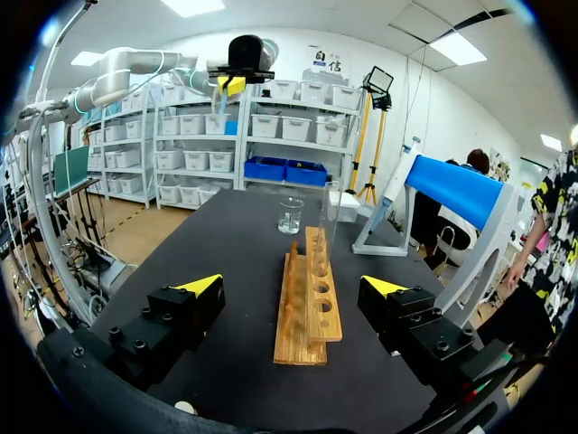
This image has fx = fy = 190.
The surface at (266, 185) sits 2.28 metres from the camera.
The surface at (253, 127) sits 1.78 metres from the camera.
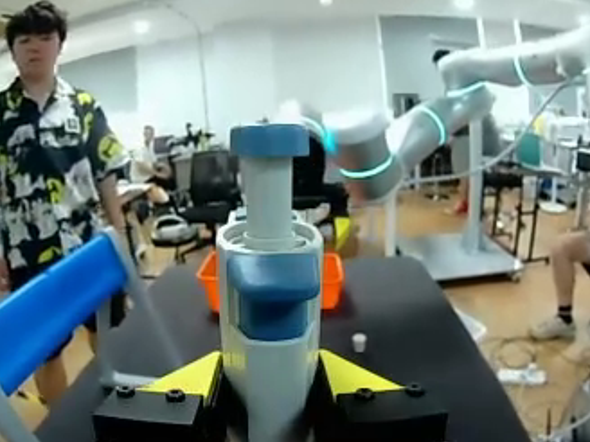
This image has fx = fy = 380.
The surface at (529, 254) sits 2.50 metres from the camera.
The surface at (463, 421) sits 0.43 metres from the camera.
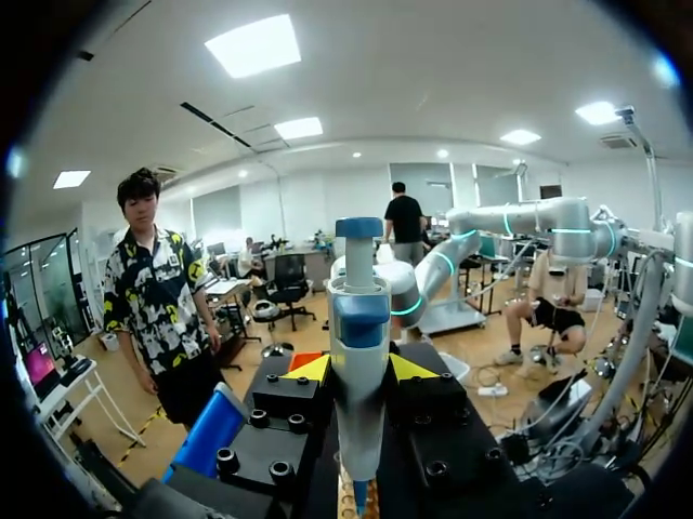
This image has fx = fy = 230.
The surface at (512, 247) sits 3.42 metres from the camera.
The surface at (432, 120) sits 2.74 metres from the camera.
